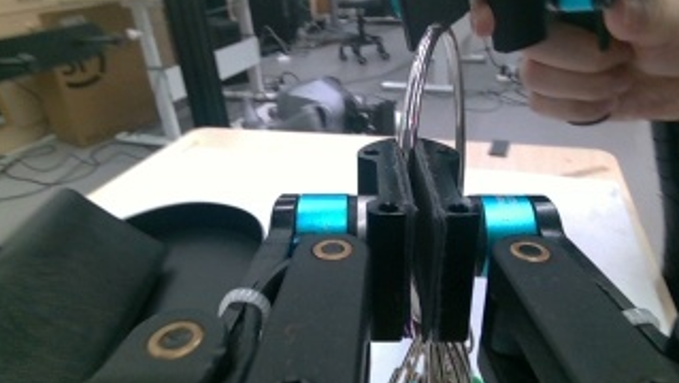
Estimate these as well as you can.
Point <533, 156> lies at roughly 0.54 meters from the camera.
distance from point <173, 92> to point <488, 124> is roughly 1.50 meters
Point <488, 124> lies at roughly 2.19 meters from the camera.
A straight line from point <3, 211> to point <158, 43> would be 0.93 meters long.
